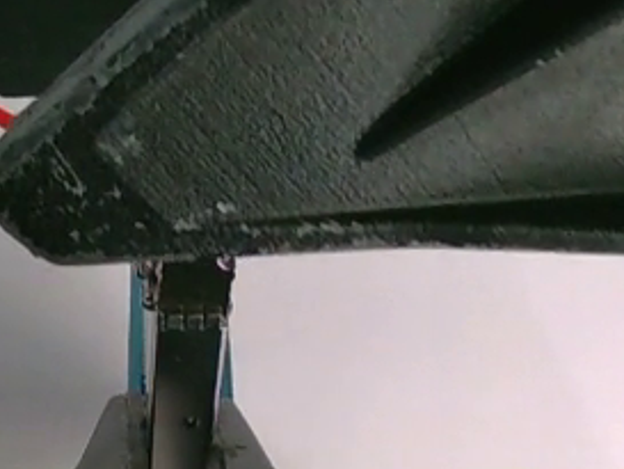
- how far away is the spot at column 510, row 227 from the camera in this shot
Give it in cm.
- 9.6 cm
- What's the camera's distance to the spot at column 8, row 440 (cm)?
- 64.8 cm
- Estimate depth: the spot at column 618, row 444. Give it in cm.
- 72.4 cm
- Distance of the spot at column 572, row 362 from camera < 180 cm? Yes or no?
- Yes
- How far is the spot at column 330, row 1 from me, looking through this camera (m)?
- 0.079 m
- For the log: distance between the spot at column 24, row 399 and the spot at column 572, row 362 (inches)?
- 16.6 in
